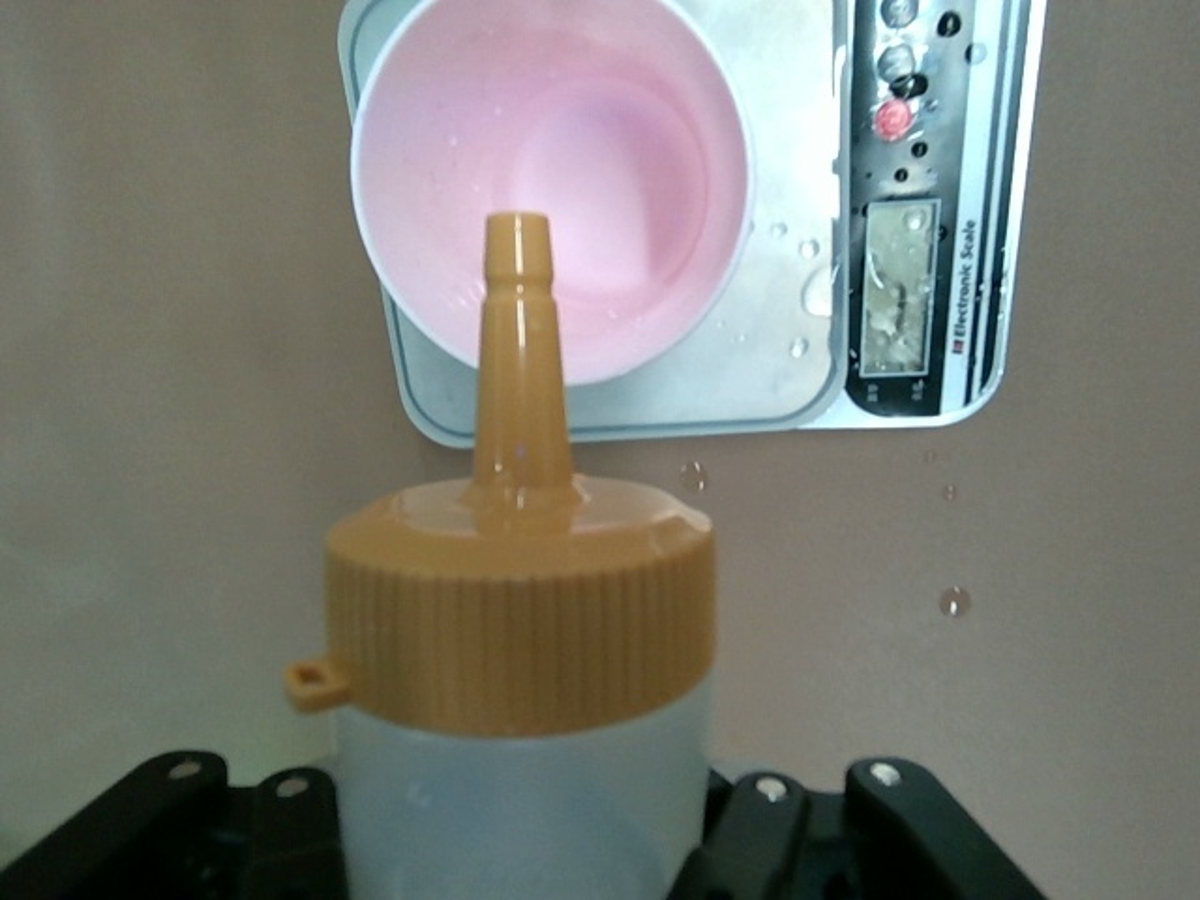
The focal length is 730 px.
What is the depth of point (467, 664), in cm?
7.9
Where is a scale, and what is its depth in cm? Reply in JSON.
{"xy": [859, 310], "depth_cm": 23.1}
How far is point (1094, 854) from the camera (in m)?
0.31
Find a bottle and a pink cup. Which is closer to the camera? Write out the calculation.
Bottle: at (514, 666), depth ≈ 8.0 cm
Pink cup: at (589, 113), depth ≈ 18.9 cm
Compare the depths: 8.0 < 18.9
Answer: bottle
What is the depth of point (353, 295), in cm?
27.3
